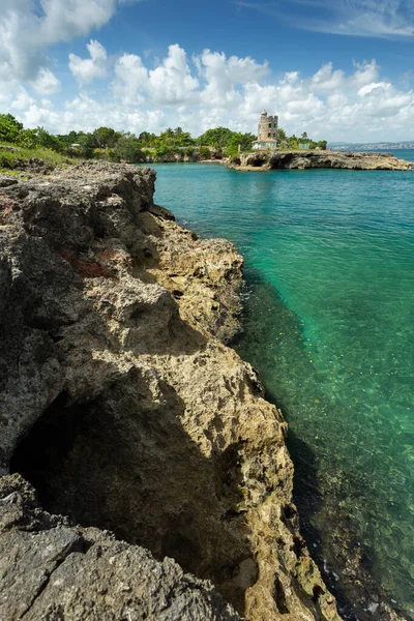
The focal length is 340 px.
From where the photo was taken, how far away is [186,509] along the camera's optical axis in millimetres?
6660

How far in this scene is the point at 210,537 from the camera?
20.9ft

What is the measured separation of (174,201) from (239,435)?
45.9 meters

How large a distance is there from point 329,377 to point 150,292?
780cm

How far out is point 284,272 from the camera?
22.4 meters

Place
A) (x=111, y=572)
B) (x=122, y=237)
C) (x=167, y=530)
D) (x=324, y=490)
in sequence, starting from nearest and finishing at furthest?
(x=111, y=572), (x=167, y=530), (x=324, y=490), (x=122, y=237)

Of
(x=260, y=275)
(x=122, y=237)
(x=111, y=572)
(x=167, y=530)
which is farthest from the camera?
(x=260, y=275)

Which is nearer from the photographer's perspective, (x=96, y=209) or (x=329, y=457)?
(x=329, y=457)

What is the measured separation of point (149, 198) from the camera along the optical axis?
2553cm

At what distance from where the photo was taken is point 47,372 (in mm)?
5809

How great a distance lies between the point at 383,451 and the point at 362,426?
928mm

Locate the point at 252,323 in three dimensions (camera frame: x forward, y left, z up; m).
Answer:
(15.85, -2.12, -0.61)

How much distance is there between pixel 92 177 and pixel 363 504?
17.6 meters

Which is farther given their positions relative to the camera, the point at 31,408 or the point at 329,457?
the point at 329,457

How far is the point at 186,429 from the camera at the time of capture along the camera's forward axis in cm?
731

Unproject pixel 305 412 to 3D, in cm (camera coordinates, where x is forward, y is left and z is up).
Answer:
(1121, -329, -339)

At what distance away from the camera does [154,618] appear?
2959 mm

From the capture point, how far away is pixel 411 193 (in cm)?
5347

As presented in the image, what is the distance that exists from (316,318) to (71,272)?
39.8 ft

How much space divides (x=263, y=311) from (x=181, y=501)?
37.9ft

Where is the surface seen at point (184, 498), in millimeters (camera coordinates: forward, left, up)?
(6730, 444, -3752)

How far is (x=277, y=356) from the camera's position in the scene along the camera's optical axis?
1376cm
